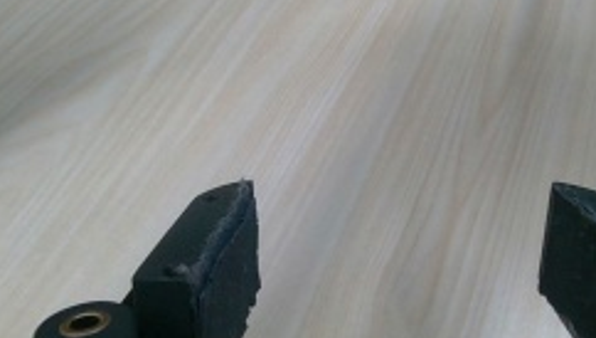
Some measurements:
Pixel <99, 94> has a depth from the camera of 25.6cm.
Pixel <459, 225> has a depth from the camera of 20.2cm.
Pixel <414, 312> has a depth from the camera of 17.9cm.
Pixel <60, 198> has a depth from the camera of 21.7cm.
